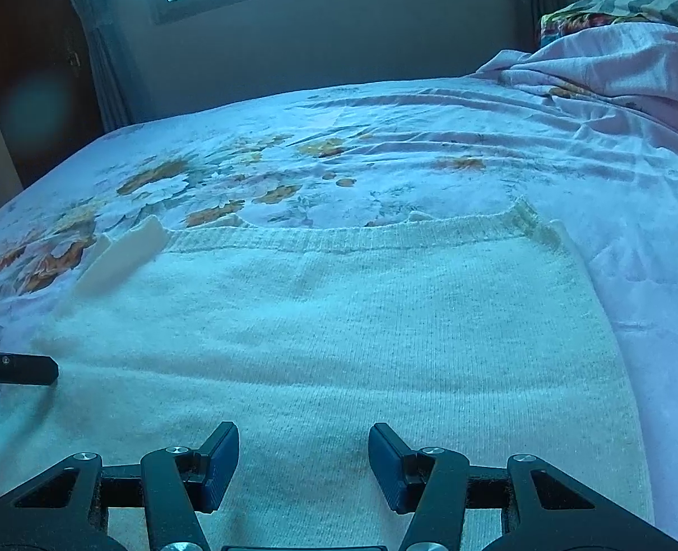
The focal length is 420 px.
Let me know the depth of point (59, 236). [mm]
~466 millimetres
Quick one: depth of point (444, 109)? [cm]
~66.9 centimetres
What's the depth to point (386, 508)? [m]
~0.147 metres
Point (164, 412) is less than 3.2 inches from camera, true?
No
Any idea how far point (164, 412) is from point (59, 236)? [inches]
~16.2 inches
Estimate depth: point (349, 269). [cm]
~29.5 centimetres
